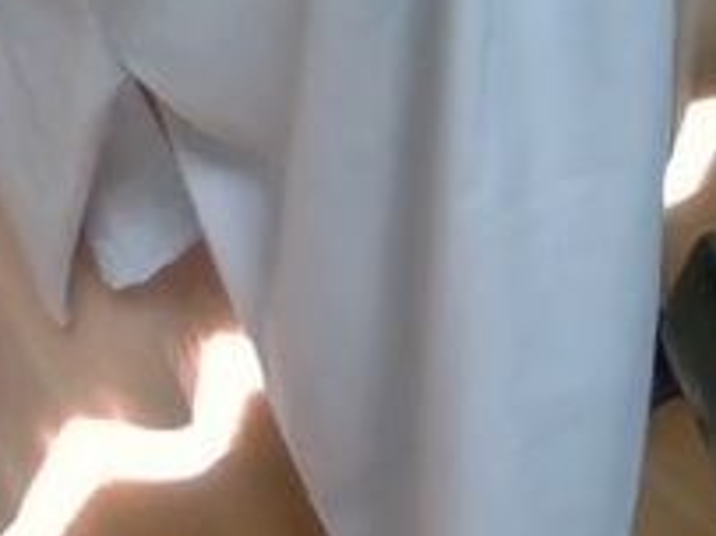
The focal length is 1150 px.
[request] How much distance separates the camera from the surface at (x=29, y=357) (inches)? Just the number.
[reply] 34.2
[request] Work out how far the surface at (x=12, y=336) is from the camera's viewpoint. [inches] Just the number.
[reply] 33.4
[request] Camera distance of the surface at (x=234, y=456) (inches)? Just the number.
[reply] 41.2
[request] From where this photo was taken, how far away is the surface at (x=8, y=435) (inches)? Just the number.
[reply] 35.6
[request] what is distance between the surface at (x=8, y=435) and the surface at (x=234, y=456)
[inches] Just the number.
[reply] 8.8
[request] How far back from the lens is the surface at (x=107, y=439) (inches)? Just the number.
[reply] 38.4
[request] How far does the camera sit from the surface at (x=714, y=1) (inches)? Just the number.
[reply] 41.0
